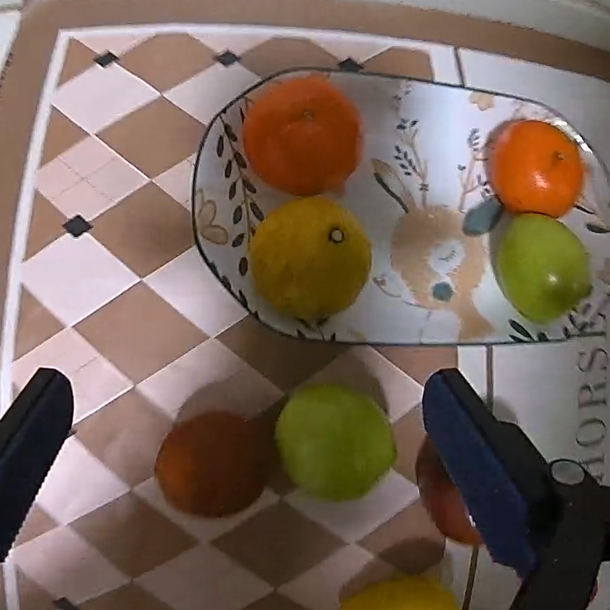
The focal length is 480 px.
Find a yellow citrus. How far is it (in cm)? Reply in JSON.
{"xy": [310, 256], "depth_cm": 20.8}
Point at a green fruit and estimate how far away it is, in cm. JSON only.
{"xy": [542, 266], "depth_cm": 21.8}
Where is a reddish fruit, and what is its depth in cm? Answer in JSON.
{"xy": [445, 498], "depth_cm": 20.2}
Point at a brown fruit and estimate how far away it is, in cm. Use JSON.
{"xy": [211, 462], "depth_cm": 20.0}
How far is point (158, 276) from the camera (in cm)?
26.9
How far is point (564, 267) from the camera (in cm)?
21.4
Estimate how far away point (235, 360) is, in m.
0.26
